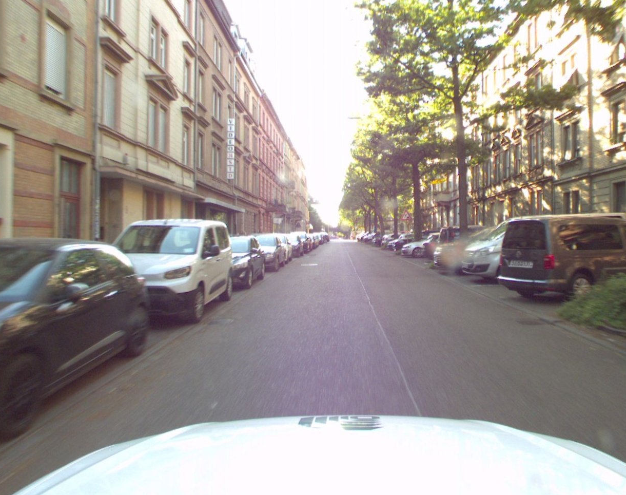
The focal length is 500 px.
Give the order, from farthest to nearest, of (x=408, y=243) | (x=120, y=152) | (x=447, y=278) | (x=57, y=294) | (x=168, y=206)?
(x=408, y=243)
(x=168, y=206)
(x=120, y=152)
(x=447, y=278)
(x=57, y=294)

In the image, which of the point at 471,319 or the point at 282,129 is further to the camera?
the point at 282,129

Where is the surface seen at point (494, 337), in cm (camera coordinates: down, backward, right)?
(130, -731, 271)

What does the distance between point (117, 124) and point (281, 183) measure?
159 ft

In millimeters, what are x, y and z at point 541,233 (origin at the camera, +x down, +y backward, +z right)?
(-303, -10375, 4872)

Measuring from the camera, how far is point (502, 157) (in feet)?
119

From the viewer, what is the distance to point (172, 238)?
11.8m

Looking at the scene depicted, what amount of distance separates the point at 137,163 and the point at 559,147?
70.3 ft

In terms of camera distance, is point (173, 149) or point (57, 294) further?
point (173, 149)

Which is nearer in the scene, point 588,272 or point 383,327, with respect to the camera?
point 383,327

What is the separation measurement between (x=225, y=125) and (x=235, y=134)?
3715 millimetres

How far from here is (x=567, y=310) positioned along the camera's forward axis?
27.9 feet

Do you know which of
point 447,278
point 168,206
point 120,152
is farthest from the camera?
point 168,206

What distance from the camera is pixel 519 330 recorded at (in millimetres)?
7680

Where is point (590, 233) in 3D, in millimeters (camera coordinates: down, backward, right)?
(-316, -10770, 6168)

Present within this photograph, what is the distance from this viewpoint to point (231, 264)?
37.9 feet

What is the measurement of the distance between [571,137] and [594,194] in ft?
12.1

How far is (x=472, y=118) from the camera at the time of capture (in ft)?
73.0

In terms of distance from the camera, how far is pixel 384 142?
29.3 metres

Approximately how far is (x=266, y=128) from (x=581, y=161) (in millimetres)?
36111

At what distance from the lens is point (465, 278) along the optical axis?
16148mm

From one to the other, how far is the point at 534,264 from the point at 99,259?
854 centimetres

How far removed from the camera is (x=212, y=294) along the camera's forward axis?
9.80 meters
